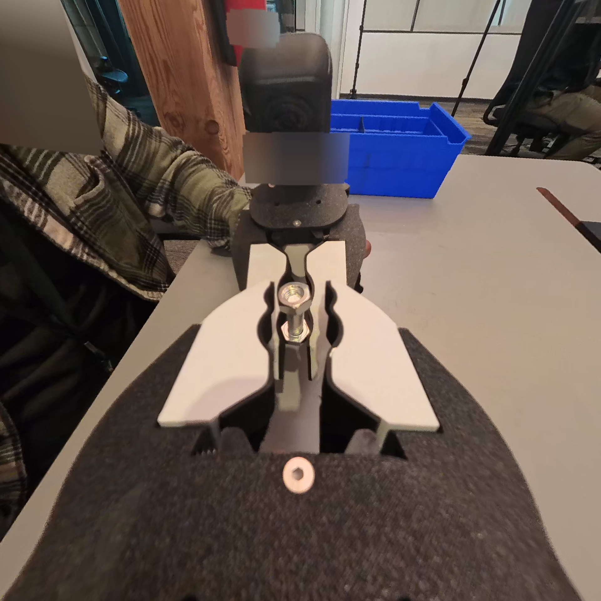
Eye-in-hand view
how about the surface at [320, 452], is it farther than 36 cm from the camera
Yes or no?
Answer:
no
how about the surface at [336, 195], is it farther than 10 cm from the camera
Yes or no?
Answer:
yes
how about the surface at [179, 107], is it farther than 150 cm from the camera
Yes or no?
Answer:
no
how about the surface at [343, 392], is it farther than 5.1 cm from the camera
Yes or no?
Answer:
yes
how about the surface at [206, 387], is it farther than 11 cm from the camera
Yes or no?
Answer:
no
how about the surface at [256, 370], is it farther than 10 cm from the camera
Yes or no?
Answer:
no
